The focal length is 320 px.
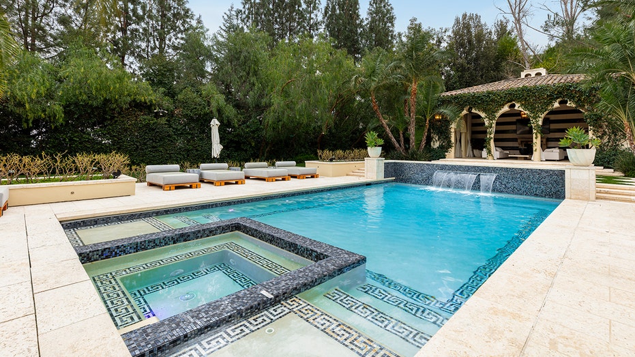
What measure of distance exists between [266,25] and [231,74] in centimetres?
871

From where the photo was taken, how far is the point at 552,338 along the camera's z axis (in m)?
2.02

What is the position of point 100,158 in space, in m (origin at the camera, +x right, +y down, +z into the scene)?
(-6.20, -0.58, 9.02)

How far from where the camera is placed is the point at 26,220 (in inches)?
213

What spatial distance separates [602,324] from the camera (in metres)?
2.18

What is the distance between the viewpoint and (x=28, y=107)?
9680 mm

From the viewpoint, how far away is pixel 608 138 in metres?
12.8

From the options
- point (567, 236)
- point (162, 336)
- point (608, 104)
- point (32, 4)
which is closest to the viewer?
point (162, 336)

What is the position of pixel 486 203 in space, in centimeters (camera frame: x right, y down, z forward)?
(442, 66, 825)

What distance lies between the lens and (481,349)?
75.2 inches

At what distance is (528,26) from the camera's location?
2459cm

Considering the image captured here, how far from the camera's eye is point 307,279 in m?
3.06

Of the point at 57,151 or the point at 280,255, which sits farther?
the point at 57,151

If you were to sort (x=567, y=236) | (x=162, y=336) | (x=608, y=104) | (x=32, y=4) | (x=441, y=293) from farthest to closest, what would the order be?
(x=32, y=4) → (x=608, y=104) → (x=567, y=236) → (x=441, y=293) → (x=162, y=336)

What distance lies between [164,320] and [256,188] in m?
7.60

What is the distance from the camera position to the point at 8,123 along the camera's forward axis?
1020cm

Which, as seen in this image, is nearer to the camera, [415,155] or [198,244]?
[198,244]

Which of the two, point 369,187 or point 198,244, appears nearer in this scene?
point 198,244

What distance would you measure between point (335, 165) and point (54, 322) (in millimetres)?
12110

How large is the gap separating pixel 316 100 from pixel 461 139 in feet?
32.3

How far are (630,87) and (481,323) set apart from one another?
40.6 ft

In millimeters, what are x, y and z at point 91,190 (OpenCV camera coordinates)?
(-5587, 304, 7809)

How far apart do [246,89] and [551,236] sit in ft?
46.5
